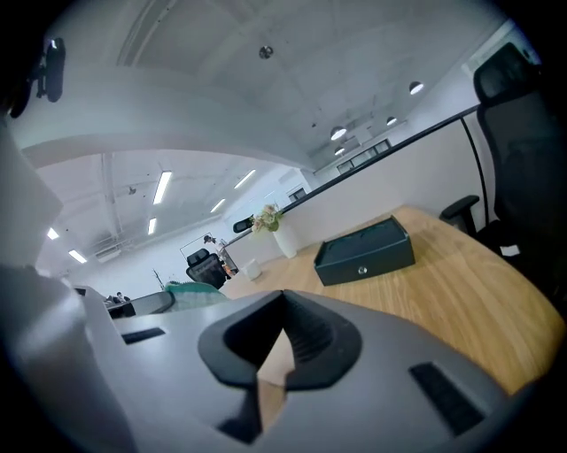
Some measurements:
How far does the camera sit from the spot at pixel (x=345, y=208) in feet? 2.0
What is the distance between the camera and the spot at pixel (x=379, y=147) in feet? 15.2
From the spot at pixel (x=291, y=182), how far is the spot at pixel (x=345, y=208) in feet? 15.1
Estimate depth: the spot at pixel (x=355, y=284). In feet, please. 0.9
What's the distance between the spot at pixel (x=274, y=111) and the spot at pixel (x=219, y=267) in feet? 11.7
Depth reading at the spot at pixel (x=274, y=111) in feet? 8.7
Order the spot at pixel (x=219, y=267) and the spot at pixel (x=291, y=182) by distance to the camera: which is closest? spot at pixel (x=219, y=267)
